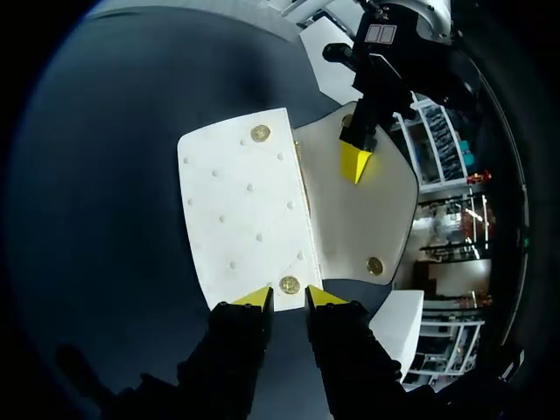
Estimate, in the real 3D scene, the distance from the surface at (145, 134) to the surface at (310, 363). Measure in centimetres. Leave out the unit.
48.9

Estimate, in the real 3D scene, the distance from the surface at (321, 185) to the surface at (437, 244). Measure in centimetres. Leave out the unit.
338.0

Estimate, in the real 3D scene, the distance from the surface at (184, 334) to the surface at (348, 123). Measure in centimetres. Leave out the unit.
30.6

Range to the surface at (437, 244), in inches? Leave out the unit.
95.3

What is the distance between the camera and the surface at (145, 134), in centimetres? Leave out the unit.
16.3

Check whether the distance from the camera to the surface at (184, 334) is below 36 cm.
yes

